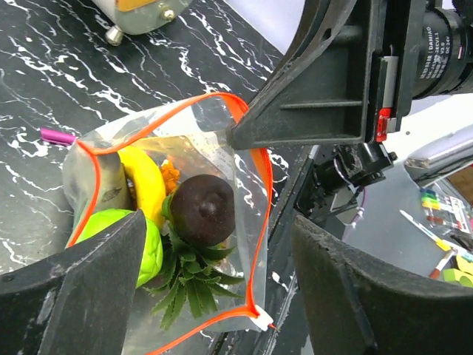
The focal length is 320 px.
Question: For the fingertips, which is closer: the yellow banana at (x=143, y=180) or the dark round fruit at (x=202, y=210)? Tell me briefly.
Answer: Nearer: the dark round fruit

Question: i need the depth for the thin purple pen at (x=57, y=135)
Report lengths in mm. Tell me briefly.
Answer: 399 mm or so.

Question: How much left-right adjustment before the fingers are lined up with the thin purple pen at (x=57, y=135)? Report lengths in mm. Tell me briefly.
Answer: I'd say 205 mm left.

